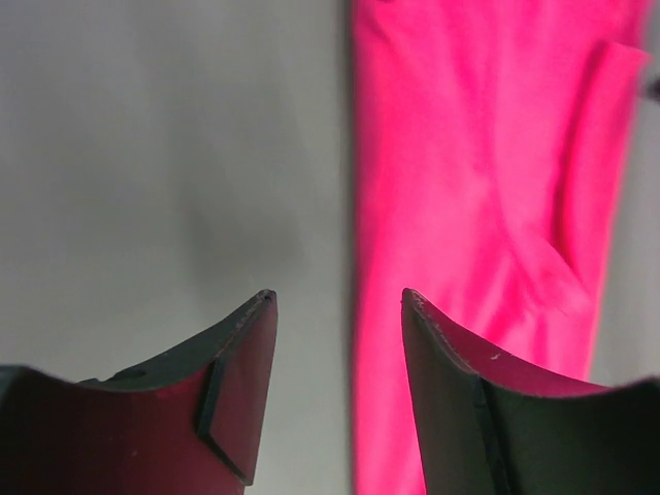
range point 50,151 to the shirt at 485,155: 18.2 cm.
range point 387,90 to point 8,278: 15.5 cm.
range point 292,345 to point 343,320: 2.8 cm.
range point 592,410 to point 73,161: 15.2 cm.
